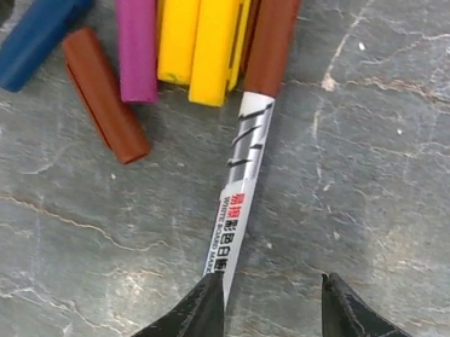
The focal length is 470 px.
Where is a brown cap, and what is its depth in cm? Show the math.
Location: (91, 71)
Edges: (72, 34), (135, 159)
Span in pixels = sqrt((135 - 72)**2 + (159 - 34)**2) = 140 px
Real span ~ 4.2 cm
Depth = focal length * real span / span in pixels = 470 * 4.2 / 140 = 14.1 cm
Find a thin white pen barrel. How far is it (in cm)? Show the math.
Location: (255, 116)
Edges: (220, 194), (252, 201)
Span in pixels = sqrt((252 - 220)**2 + (201 - 194)**2) = 33 px
Real span ~ 1.1 cm
Depth = focal length * real span / span in pixels = 470 * 1.1 / 33 = 15.7 cm
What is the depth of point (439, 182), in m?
0.15
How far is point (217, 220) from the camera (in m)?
0.15
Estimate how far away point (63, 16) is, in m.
0.14
